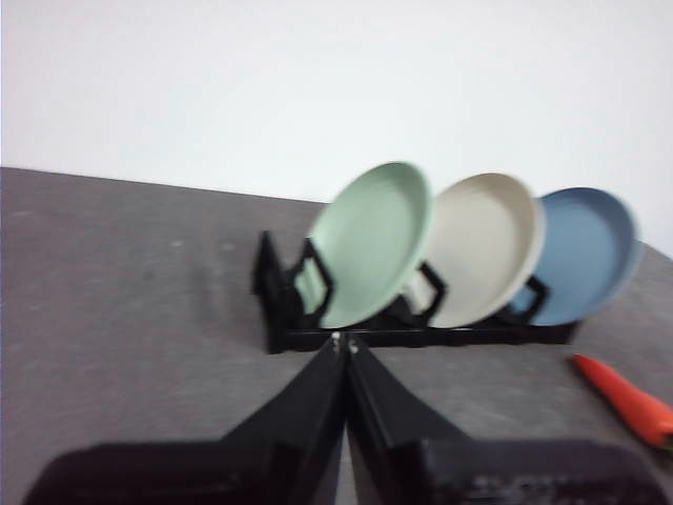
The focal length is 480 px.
[request] How distant is point column 324, row 175 from point column 494, row 429? (in m) Round it.
[reply] 0.54
[request] How distant is point column 352, row 81 from point column 506, row 328? (in m) Round it.
[reply] 0.46
[request] How distant is point column 300, row 100 from point column 281, row 227? (in m) Round it.
[reply] 0.21
[request] Give the depth of point column 307, row 438 relative to the camera. (in m) Round it.
[reply] 0.08
